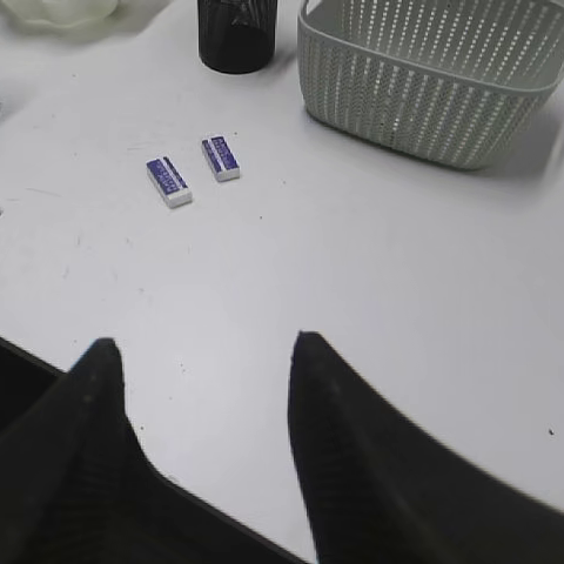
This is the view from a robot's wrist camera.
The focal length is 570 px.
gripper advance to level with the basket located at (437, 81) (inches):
13.1
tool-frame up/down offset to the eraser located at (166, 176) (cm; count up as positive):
-5.8
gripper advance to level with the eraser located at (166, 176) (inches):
13.9
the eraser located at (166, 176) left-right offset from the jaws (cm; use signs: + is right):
-2.7
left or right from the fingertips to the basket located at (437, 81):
right
